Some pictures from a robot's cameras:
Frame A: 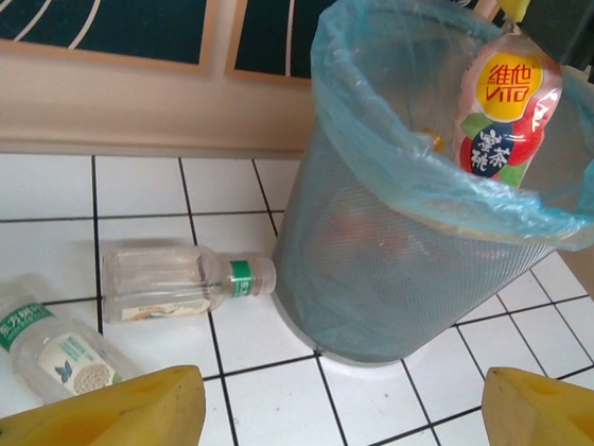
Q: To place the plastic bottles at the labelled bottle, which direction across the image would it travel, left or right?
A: right
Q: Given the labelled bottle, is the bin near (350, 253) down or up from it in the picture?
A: down
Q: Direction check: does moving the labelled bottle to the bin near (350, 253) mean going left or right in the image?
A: left
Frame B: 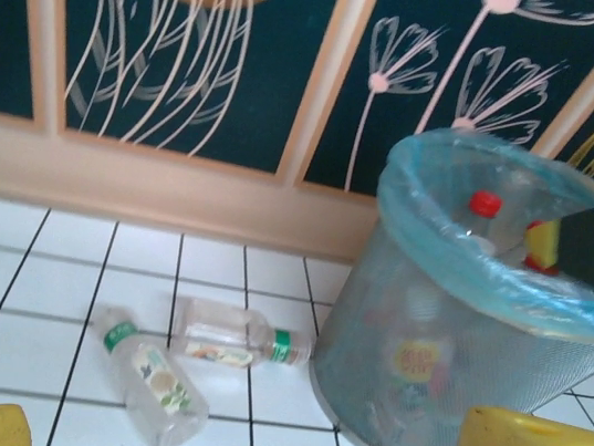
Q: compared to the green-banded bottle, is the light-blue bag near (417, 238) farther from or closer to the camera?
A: closer
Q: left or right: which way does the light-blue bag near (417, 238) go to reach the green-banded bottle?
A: left
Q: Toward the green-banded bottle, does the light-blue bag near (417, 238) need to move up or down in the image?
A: down
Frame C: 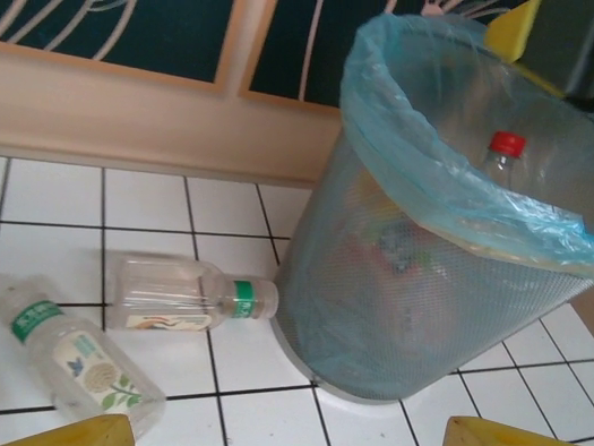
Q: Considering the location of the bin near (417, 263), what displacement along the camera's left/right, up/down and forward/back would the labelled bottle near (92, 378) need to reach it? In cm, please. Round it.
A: right 23 cm / up 8 cm / back 3 cm
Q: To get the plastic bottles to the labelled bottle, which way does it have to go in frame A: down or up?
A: up
